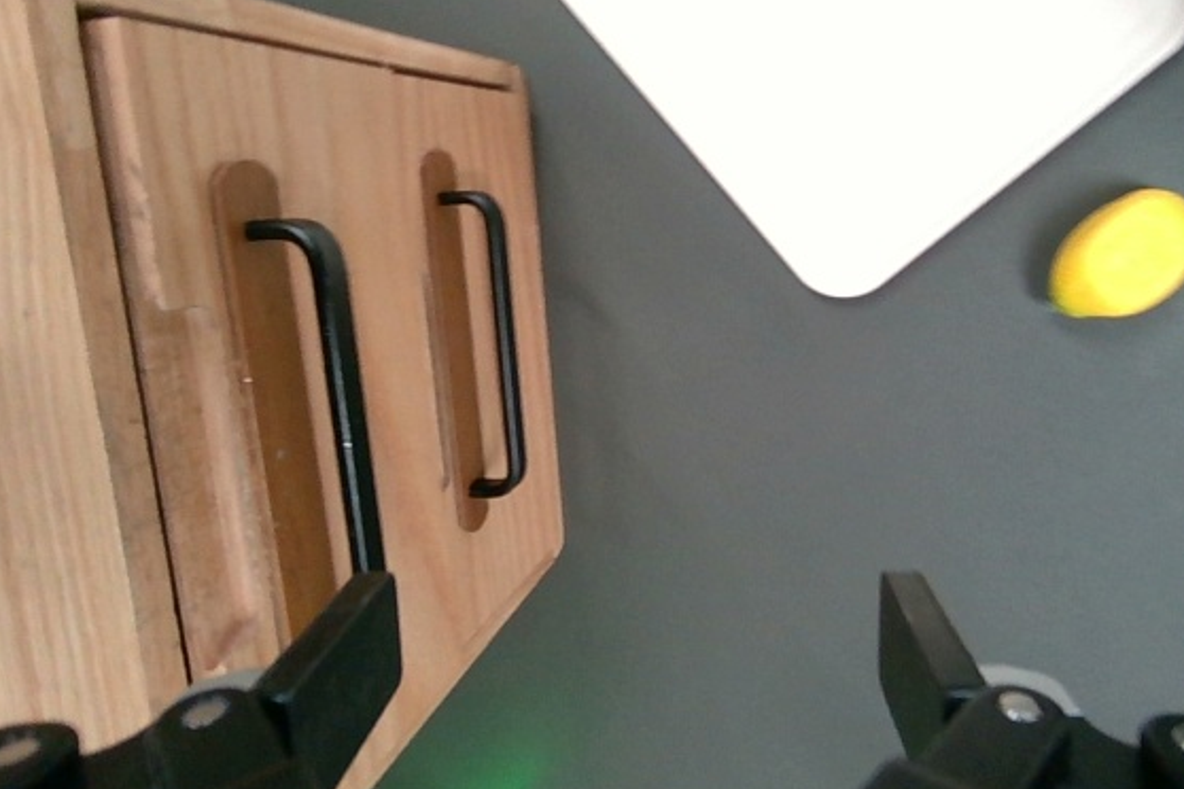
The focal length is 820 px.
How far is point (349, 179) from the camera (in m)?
0.359
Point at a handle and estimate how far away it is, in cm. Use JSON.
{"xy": [340, 412], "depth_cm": 30.1}
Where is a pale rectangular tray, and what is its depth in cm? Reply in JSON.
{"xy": [843, 11], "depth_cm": 48.8}
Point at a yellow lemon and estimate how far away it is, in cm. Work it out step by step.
Pixel: (1127, 253)
Edges: (1097, 211), (1153, 308)
Apparent span = √((1153 − 1097)² + (308 − 211)²) = 112 px
Physical span ≈ 6.1 cm
Depth = focal length × physical span / apparent span = 820 × 6.1 / 112 = 44.7 cm
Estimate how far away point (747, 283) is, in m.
0.534
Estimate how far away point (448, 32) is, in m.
0.556
